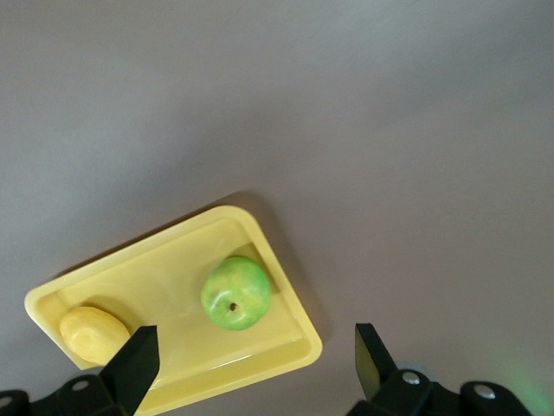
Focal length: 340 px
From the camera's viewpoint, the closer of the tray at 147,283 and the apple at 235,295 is the apple.
